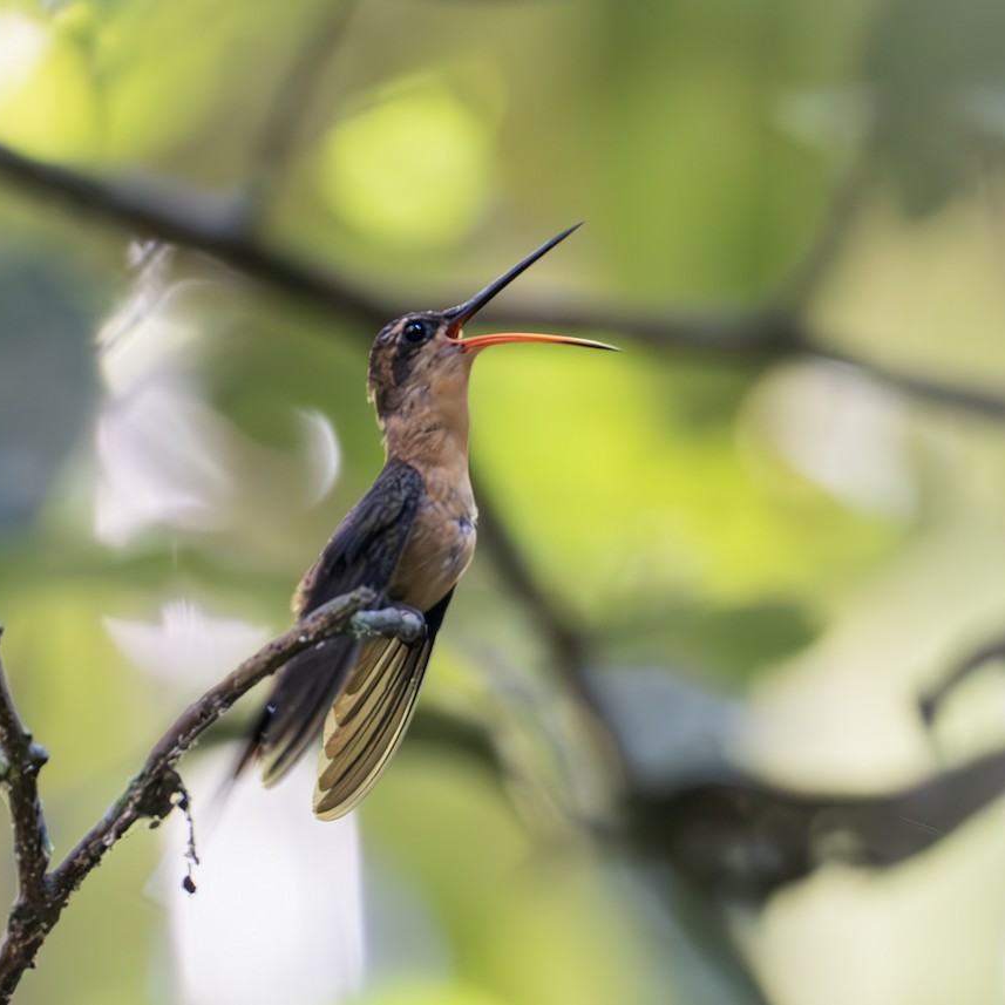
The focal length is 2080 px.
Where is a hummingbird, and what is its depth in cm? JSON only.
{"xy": [388, 557], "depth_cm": 38.4}
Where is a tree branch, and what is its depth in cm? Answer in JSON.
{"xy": [137, 789], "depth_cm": 32.7}
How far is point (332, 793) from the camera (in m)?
0.396
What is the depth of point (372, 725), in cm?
39.8
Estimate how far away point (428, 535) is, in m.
0.388
